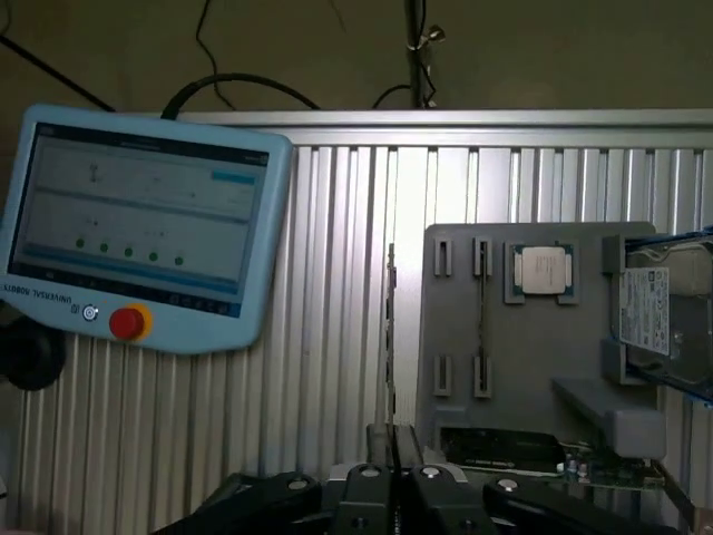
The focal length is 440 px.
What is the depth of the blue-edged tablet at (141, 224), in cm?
43.6
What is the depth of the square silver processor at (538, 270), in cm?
38.7
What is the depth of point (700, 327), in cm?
27.4
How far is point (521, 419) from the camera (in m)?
0.410
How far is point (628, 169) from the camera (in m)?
0.412
